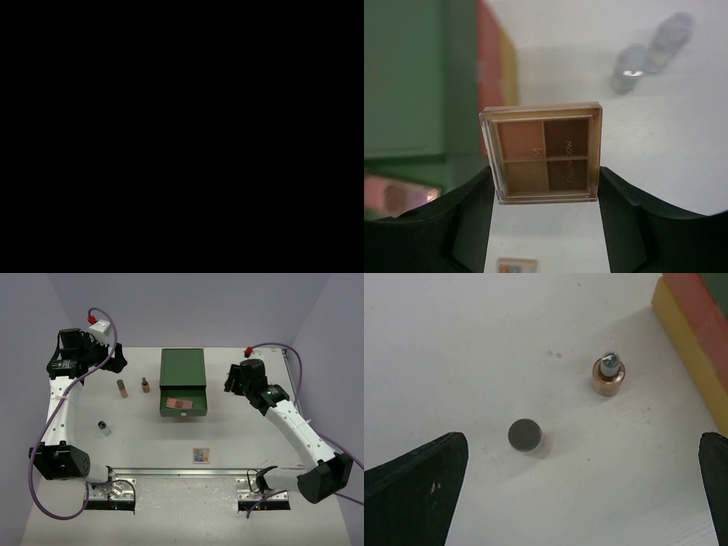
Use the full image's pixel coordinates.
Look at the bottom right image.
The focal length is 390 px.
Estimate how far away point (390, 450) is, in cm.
45.7
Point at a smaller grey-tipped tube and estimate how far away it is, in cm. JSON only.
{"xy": [609, 373], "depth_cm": 39.4}
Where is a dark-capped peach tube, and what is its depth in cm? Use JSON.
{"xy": [526, 435], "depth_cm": 34.7}
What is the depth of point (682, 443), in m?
0.462
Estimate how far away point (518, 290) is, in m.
0.499
